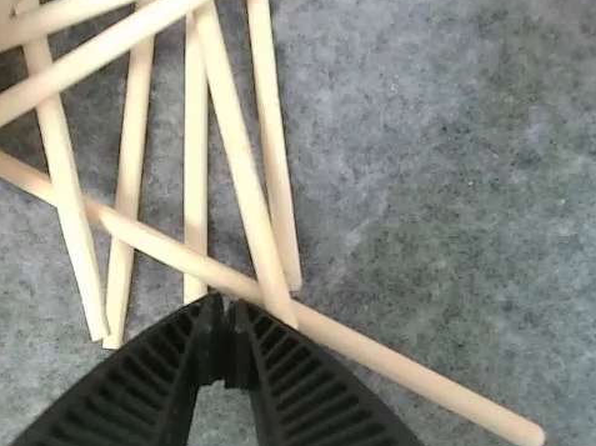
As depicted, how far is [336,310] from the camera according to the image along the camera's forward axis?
0.138 meters

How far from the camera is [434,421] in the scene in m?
0.137

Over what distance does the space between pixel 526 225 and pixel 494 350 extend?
0.032 meters

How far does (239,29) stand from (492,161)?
0.073m

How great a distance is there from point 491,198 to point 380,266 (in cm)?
3.3

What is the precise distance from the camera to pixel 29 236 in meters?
0.138

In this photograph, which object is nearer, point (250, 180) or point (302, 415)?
point (302, 415)

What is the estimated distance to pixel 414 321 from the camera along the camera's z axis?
13.9 cm

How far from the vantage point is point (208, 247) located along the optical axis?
140mm

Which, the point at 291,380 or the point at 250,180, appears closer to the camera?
the point at 291,380

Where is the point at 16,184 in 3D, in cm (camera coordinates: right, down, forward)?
(-6.8, -0.9, 13.3)

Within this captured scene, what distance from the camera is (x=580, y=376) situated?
0.456ft

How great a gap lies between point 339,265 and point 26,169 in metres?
0.079

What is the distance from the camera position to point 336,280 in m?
0.139

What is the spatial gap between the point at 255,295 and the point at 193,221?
2.4 centimetres

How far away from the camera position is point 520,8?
14.8cm

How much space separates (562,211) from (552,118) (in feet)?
0.078

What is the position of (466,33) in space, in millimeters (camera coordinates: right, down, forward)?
(43, -48, 147)

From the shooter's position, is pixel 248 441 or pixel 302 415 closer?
pixel 302 415

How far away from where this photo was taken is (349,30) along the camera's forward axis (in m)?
0.146

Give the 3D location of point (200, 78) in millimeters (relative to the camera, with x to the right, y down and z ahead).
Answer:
(-25, -37, 141)
